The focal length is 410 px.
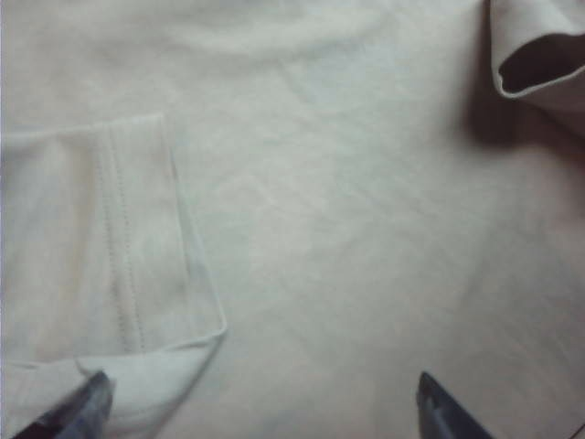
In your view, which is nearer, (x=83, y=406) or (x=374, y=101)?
(x=83, y=406)

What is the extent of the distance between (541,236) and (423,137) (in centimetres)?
8.8

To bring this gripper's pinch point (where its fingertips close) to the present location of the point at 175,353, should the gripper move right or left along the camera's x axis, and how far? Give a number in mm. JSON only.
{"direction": "left", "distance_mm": 35}

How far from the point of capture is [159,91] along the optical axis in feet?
0.555

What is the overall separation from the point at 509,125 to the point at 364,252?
0.121 m

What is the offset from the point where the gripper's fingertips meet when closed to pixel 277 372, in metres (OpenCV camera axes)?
(0.000, 0.021, 0.066)

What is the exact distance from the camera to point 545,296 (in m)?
0.227

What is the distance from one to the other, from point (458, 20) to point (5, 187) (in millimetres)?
236

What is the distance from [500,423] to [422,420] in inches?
5.81

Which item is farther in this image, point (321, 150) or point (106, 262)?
point (321, 150)

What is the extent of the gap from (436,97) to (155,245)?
0.157m

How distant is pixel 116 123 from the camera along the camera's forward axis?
0.526 ft

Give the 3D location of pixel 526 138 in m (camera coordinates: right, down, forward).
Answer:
(0.127, -0.046, 0.235)

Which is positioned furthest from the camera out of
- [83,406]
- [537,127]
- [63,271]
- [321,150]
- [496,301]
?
[537,127]

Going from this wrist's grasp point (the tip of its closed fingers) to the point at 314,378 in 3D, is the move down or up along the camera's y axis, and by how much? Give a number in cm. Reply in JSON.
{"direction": "down", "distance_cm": 2.5}

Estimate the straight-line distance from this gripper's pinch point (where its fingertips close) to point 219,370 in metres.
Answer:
0.063

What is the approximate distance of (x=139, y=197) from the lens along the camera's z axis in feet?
0.519

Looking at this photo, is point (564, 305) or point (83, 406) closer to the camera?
point (83, 406)

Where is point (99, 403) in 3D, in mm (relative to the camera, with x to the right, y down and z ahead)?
(-43, 39, 89)

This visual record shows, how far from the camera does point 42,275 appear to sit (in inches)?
5.72

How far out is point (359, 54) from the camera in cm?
20.7

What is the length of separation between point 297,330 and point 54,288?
0.090 m

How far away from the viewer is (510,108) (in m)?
0.237

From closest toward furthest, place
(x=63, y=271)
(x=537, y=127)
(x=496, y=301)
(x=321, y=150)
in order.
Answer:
(x=63, y=271), (x=321, y=150), (x=496, y=301), (x=537, y=127)

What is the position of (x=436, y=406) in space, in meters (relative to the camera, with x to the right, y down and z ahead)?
(0.028, 0.038, 0.085)

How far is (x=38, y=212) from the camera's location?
14.7 cm

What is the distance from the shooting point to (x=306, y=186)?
0.179m
